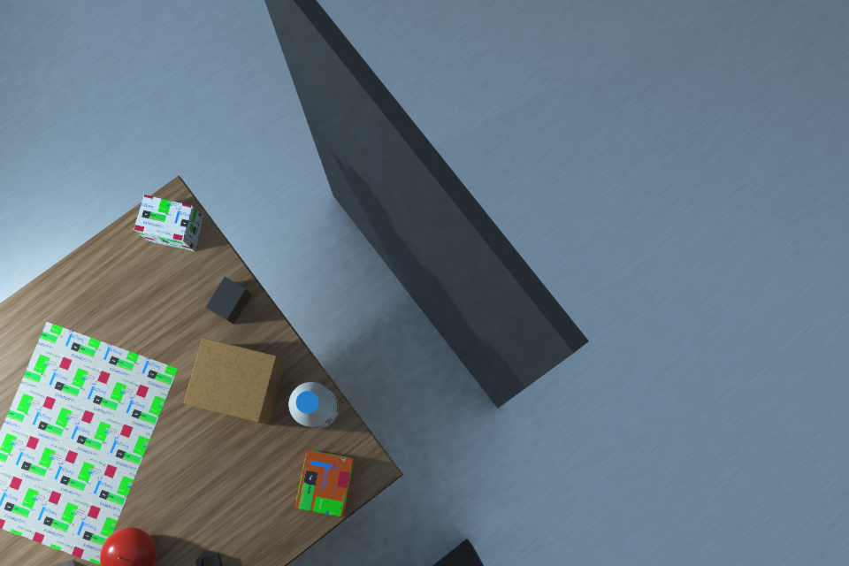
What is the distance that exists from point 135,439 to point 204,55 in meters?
1.095

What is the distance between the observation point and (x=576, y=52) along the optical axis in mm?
2245

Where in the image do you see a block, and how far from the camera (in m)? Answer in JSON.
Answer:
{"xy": [229, 300], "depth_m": 1.427}

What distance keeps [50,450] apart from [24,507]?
8.7cm

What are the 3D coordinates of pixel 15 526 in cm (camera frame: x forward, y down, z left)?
(142.3, 34.9, 58.6)

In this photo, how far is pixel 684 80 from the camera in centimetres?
223.3

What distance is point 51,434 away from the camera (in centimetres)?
144.6

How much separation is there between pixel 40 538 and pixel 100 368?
0.831 ft

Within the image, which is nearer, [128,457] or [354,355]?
[128,457]

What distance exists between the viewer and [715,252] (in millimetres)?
2164

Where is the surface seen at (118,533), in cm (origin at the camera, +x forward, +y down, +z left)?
(136.8, 34.6, 42.2)

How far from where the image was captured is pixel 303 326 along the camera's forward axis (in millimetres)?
2136

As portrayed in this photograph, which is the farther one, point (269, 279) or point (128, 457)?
point (269, 279)

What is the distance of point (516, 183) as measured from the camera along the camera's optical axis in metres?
2.192

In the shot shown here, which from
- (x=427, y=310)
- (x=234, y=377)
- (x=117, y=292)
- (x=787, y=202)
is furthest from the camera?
(x=787, y=202)

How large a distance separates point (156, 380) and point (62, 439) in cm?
15.8

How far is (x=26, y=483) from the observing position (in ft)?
4.703

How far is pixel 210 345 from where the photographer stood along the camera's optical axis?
137.4cm
